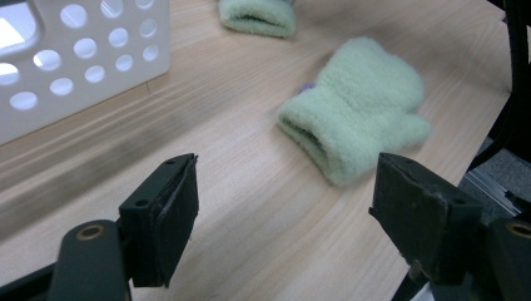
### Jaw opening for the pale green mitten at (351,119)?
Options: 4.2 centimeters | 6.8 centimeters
6.8 centimeters

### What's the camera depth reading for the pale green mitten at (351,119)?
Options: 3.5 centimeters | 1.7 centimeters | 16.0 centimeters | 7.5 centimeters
16.0 centimeters

